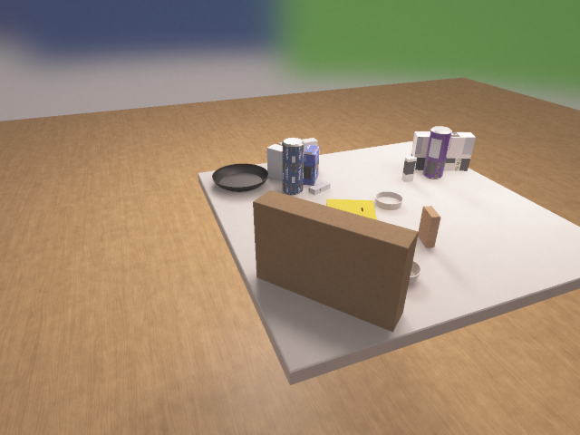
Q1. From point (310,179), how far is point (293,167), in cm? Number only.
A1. 9.6

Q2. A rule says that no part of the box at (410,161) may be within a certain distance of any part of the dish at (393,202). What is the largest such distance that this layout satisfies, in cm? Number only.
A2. 10.6

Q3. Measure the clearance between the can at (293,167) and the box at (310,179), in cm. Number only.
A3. 1.7

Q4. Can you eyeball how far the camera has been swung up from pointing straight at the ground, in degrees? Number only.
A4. 59

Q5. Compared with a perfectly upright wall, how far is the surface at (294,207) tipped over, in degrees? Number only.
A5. 90

